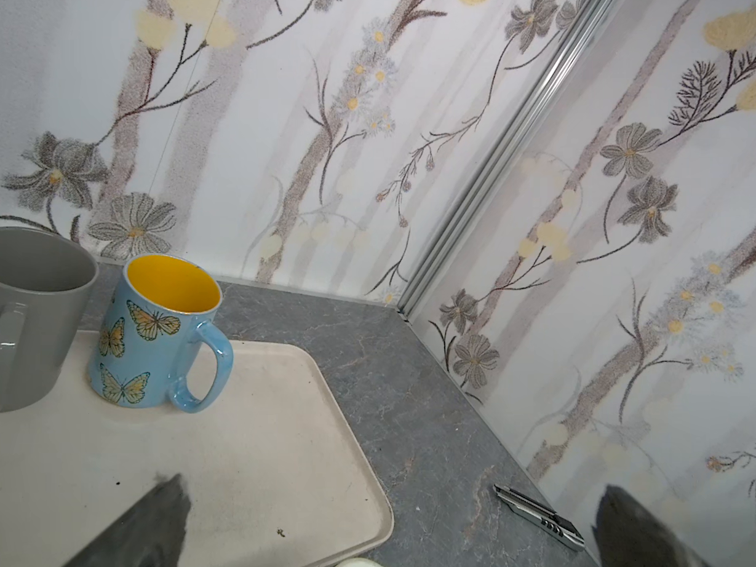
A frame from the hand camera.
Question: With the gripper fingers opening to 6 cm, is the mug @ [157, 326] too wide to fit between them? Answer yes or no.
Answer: Yes

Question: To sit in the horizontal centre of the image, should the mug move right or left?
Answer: Right

